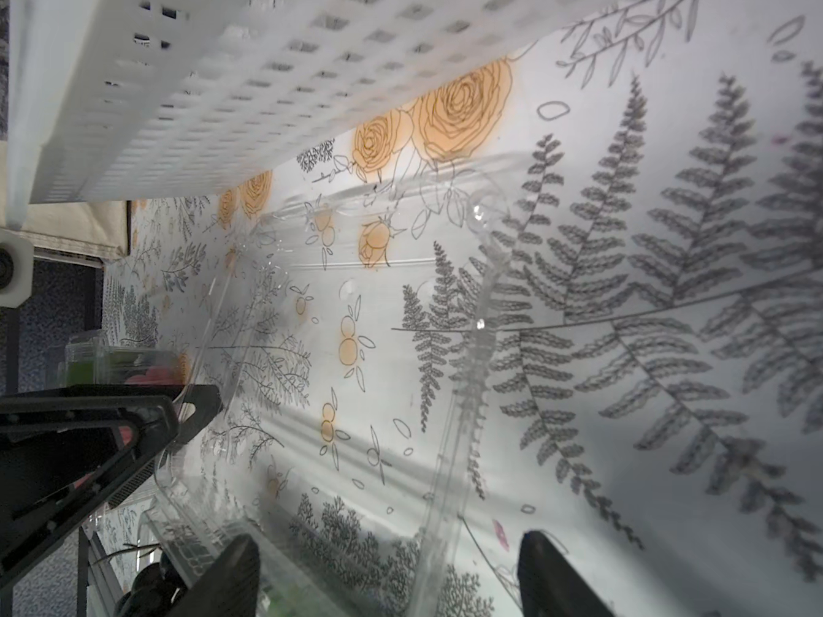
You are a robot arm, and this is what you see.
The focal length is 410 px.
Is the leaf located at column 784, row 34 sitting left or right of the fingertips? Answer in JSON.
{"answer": "right"}
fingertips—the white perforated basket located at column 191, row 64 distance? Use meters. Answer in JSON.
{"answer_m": 0.120}
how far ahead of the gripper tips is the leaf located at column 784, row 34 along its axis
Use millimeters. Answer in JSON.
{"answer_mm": 33}
